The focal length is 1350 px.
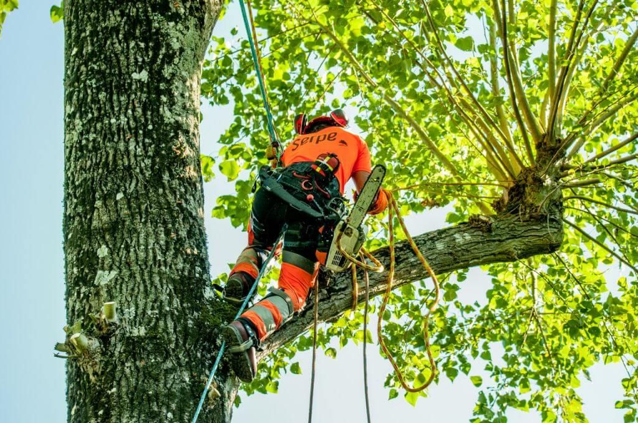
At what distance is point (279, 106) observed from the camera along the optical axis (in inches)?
493

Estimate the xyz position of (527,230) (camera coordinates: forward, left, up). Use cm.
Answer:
(819, -126, -11)

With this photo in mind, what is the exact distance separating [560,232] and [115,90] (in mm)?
3170

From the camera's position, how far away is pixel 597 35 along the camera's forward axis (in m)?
11.1

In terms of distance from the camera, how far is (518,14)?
11.1m

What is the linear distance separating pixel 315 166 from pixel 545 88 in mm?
3831

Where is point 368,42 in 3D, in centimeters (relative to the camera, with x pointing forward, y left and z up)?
(1052, -39, 131)

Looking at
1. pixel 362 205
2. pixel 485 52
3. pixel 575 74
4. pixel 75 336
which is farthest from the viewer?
pixel 575 74

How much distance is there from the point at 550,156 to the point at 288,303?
10.4 ft

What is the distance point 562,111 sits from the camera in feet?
32.3

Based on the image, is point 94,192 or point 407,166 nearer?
point 94,192

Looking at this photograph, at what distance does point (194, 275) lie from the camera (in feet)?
19.4

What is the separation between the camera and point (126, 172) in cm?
606

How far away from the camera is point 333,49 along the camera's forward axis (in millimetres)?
12235

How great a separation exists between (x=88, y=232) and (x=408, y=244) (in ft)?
7.64

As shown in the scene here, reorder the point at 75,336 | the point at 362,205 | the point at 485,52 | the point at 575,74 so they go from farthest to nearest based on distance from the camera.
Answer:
the point at 575,74 → the point at 485,52 → the point at 362,205 → the point at 75,336

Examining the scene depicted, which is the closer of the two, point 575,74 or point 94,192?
point 94,192

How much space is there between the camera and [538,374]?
38.0 feet

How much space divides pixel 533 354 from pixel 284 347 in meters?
2.34

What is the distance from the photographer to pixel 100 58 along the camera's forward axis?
6570 millimetres

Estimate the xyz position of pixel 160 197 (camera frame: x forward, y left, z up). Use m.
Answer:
(6.05, 0.71, 0.06)

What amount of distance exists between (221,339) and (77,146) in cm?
116

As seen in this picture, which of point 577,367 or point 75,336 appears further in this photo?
point 577,367
